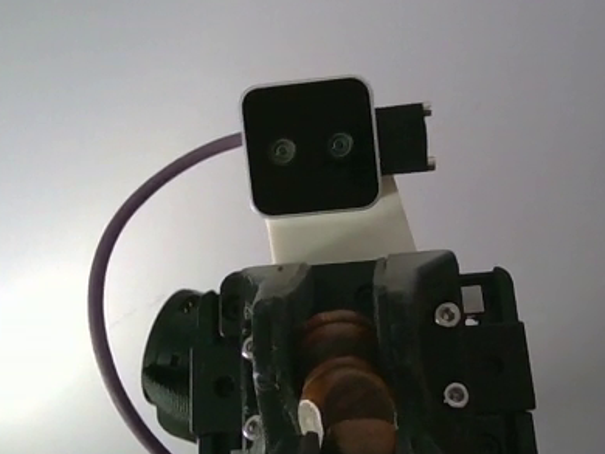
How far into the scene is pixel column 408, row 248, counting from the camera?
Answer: roughly 19.2 cm
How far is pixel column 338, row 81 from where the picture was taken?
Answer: roughly 18.9 cm
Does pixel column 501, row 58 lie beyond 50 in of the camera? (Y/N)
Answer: N
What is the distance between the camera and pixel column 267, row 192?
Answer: roughly 19.2 cm
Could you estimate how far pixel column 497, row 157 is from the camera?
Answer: roughly 64.5 cm
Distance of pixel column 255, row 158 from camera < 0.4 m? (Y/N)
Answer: Y
